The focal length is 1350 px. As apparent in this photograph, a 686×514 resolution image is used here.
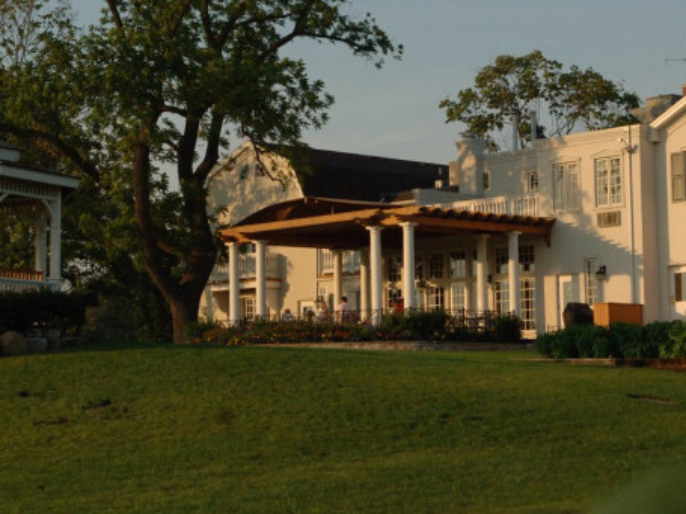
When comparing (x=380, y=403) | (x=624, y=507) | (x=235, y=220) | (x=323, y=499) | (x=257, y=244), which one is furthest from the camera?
(x=235, y=220)

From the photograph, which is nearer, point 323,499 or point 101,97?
point 323,499

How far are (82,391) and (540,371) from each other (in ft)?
25.6

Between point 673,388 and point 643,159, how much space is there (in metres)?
18.2

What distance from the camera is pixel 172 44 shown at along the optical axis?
33.9 m

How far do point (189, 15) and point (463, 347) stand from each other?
1168 centimetres

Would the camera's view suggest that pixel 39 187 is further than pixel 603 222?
No

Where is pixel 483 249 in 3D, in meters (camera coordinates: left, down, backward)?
(-4.20, -0.23, -40.61)

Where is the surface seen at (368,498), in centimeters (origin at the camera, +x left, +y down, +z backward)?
(-26, 243, -1374)

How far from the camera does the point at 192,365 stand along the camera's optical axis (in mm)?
22368

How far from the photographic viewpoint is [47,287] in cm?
2662

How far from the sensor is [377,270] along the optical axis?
3729 centimetres

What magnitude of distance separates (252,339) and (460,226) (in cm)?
701

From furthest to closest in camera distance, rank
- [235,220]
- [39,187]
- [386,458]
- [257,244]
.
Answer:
[235,220] > [257,244] > [39,187] > [386,458]

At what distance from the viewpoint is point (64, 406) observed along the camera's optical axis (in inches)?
769

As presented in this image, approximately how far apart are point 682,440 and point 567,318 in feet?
55.3

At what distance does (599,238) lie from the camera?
129 feet

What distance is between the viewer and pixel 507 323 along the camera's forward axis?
3674 cm

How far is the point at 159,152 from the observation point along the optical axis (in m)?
38.2

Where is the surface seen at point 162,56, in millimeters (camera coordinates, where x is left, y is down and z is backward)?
(4574, -5069, -33899)

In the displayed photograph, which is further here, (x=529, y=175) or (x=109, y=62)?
(x=529, y=175)

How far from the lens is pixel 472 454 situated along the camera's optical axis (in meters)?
16.3

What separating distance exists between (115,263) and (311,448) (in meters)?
30.1
